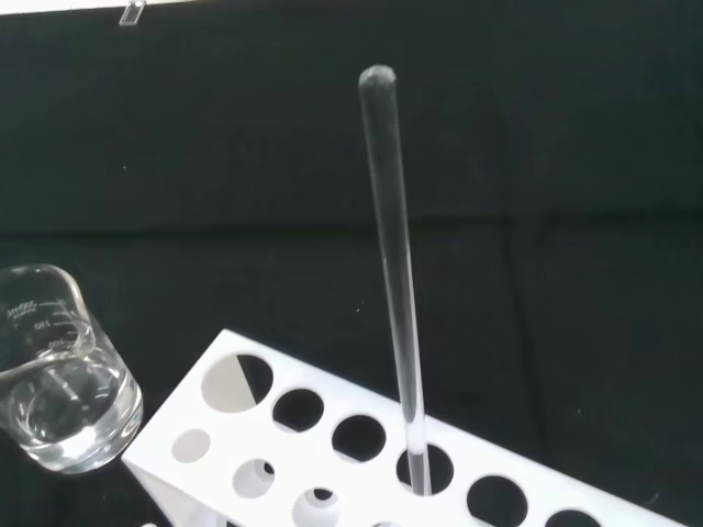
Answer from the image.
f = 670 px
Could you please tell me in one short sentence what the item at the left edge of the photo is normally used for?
It is a beaker, normally used for holding, mixing and roughly measuring liquids.
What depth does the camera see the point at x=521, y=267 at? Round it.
43 cm.
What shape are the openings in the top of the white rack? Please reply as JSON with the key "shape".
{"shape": "round"}
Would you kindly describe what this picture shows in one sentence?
A clear glass rod stands in a hole of a white rack, with a glass beaker of clear liquid to the left, all on a dark cloth.
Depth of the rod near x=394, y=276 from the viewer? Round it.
19 cm.
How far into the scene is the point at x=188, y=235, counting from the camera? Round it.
47 cm.
